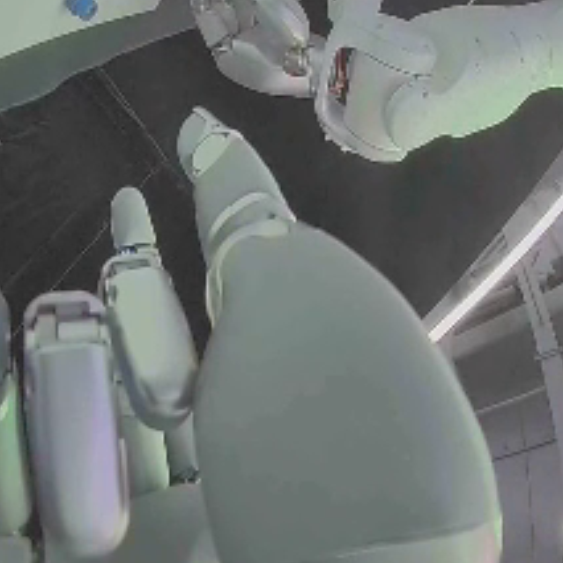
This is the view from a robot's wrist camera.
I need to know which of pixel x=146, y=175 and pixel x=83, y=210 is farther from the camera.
pixel x=146, y=175
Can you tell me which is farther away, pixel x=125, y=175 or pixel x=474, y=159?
Pixel x=474, y=159, it's more distant.
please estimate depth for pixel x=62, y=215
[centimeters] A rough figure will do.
The depth is 69 centimetres.
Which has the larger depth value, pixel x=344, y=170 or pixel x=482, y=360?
Farther: pixel x=482, y=360
